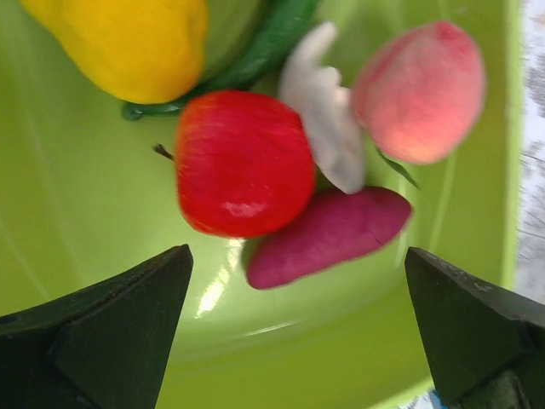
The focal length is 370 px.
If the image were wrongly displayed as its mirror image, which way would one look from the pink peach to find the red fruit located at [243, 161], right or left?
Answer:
Right
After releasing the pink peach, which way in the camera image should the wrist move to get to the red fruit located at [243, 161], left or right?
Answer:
Left
